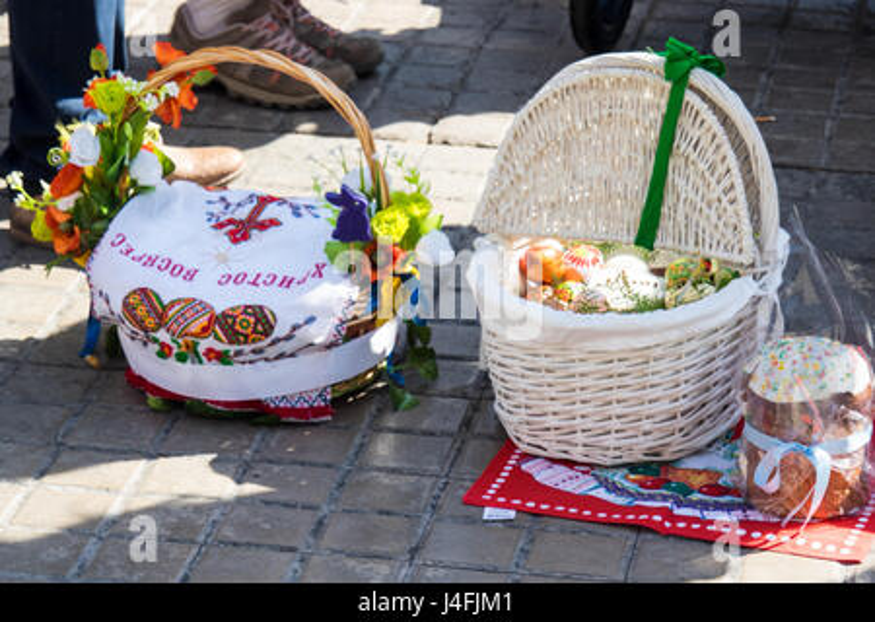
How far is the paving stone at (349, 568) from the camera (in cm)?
292.4
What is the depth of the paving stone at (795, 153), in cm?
456.6
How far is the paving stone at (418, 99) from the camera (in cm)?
496.9
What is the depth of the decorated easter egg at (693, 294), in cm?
311.5
